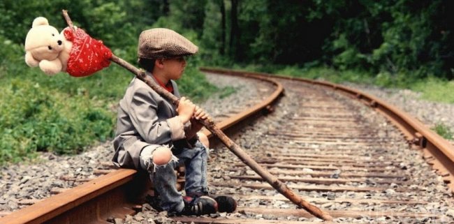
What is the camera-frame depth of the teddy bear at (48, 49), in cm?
306.4
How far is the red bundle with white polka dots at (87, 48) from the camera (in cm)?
323.6
